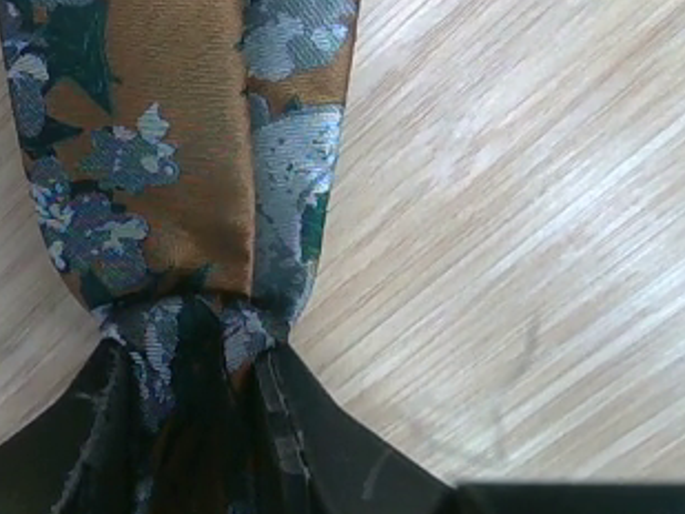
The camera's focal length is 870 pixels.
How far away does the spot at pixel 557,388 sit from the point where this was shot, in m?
Approximately 0.18 metres.

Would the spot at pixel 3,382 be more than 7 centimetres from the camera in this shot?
Yes.

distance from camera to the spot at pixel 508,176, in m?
Approximately 0.15 metres.

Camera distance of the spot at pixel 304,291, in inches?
Approximately 5 inches.

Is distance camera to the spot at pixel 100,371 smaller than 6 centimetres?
No.

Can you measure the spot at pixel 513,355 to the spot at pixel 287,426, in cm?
Approximately 9 centimetres.

